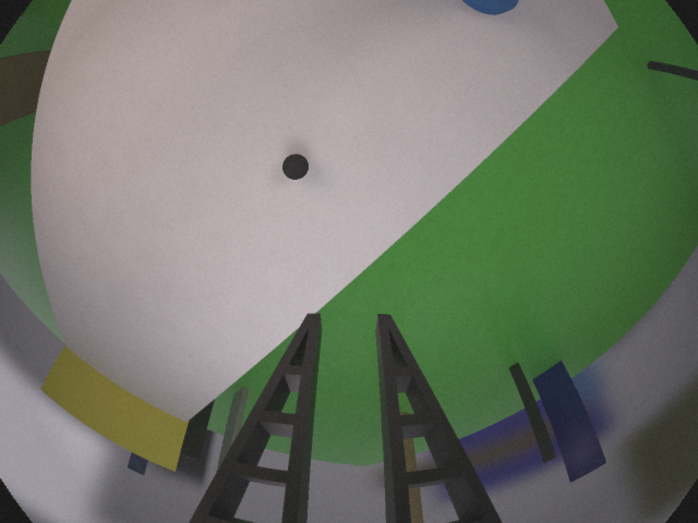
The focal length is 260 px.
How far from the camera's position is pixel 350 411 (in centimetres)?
230.0

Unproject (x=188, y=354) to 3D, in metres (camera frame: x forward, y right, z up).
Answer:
(0.527, -0.406, -0.236)

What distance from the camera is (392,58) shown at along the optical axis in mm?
215

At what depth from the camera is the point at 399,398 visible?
2.142m

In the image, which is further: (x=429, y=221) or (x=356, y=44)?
(x=429, y=221)

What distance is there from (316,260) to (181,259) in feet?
0.762

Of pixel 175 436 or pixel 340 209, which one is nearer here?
pixel 340 209

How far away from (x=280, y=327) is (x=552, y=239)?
1514 millimetres

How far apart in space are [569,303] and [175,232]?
239.5cm

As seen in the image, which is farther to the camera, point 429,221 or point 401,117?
point 429,221

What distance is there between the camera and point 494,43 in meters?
0.190

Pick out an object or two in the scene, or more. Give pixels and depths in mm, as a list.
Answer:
- ball (295,167): 261 mm

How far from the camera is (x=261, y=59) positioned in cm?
21.0

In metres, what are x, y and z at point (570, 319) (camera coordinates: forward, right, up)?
(1.633, 1.983, -0.521)

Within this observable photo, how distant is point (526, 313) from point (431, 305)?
82.0 cm

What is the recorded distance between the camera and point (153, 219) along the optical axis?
317 mm

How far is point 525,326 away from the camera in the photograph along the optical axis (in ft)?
5.271

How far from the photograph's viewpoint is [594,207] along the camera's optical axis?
1.025m
